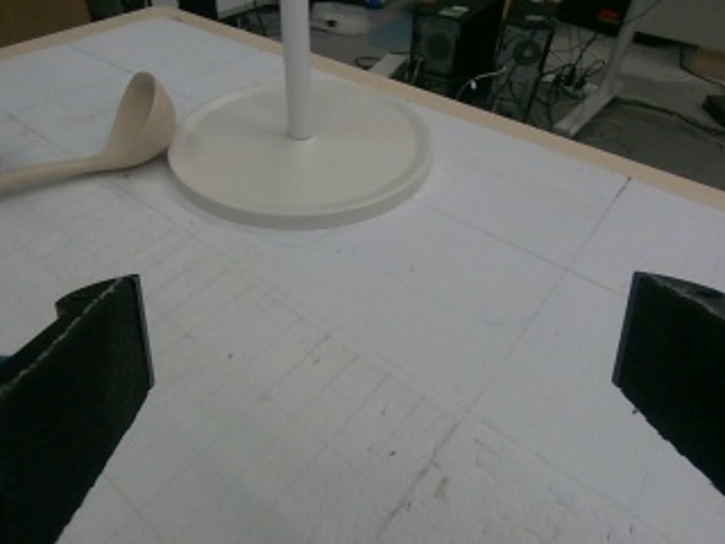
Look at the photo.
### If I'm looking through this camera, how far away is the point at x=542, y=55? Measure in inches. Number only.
64

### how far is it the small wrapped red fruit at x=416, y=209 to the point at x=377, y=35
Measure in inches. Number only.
Not visible

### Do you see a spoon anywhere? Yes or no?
Yes

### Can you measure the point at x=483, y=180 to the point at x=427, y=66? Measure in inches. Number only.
58

